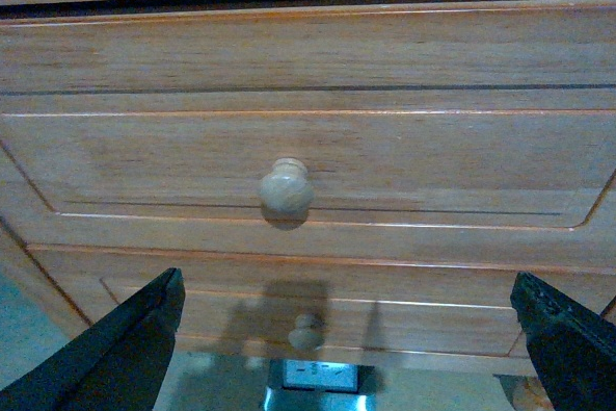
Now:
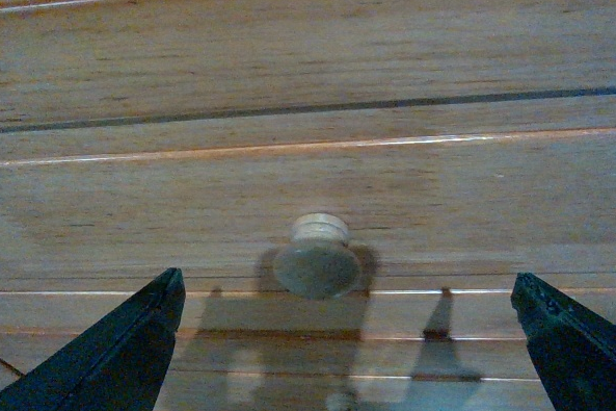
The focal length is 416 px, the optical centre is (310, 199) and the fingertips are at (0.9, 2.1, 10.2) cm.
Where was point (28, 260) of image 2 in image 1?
[88, 187]
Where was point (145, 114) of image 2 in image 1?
[185, 87]
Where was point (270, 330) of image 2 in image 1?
[255, 253]
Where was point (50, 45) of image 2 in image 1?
[135, 43]
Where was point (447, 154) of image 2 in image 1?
[366, 121]
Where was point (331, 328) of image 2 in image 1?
[299, 250]
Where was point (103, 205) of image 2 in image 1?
[149, 146]
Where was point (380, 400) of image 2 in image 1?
[337, 319]
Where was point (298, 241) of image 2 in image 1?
[273, 173]
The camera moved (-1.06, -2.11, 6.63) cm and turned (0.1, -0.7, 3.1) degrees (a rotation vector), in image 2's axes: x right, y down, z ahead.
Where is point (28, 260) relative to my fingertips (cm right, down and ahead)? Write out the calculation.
Same point in image 1: (88, 187)
Lens distortion: small
Without the rotation = (88, 187) rotated by (-0.1, 0.7, -3.1) degrees = (94, 200)
Disparity in x = 94 − 28 = 66 px
Pixels from centre = 94 − 310 = -216 px
Depth = (focal length × move right − pixels from centre × move ahead) / disparity = (416 × (-1.06) − (-216) × 6.63) / 66 = (-440.96 − (-1432.08)) / 66 = 991.12 / 66 = 15.0 cm
Right of the camera = (x − centre x) × depth / focal length = (28 − 310) × 15.0 / 416 = -10.2 cm
Down from the camera = (y − centre y) × depth / focal length = (260 − 199) × 15.0 / 416 = 2.2 cm
From the fingertips = (right, down, depth) − fingertips = (-10.2, 2.2, 15.0) − (0.9, 2.1, 10.2) = (-11.1, 0.1, 4.8) cm
Between the fingers? no
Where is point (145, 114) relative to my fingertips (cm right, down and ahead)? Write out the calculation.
Same point in image 1: (185, 87)
Lens distortion: small
Without the rotation = (185, 87) rotated by (-0.1, 0.7, -3.1) degrees = (185, 95)
Disparity in x = 185 − 145 = 40 px
Pixels from centre = 185 − 310 = -125 px
Depth = (focal length × move right − pixels from centre × move ahead) / disparity = (416 × (-1.06) − (-125) × 6.63) / 40 = (-440.96 − (-828.75)) / 40 = 387.79 / 40 = 9.7 cm
Right of the camera = (x − centre x) × depth / focal length = (145 − 310) × 9.7 / 416 = -3.8 cm
Down from the camera = (y − centre y) × depth / focal length = (114 − 199) × 9.7 / 416 = -2.0 cm
From the fingertips = (right, down, depth) − fingertips = (-3.8, -2.0, 9.7) − (0.9, 2.1, 10.2) = (-4.7, -4.1, -0.5) cm
Between the fingers? no
